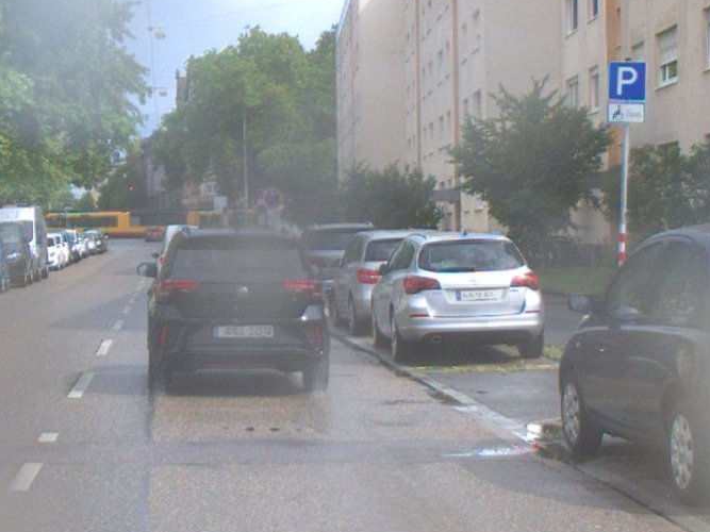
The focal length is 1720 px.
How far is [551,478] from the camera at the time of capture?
10.6 metres

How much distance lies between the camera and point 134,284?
15.7m

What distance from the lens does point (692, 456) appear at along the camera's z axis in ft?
31.5

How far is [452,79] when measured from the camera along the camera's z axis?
7059cm

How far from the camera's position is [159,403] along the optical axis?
1545 cm

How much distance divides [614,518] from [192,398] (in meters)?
7.16

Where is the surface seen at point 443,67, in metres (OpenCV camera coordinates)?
(3.77, -8.07, 73.68)

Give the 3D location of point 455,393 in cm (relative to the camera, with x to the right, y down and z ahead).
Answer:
(95, 117, 1663)

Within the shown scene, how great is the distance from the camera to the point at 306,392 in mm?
16453

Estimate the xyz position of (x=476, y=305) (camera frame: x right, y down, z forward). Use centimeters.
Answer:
(140, 44, 2001)

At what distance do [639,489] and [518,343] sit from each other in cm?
1071

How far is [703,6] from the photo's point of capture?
4003cm

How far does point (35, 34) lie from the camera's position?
3218 cm

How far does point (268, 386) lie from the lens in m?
17.3

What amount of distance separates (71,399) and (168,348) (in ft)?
3.33
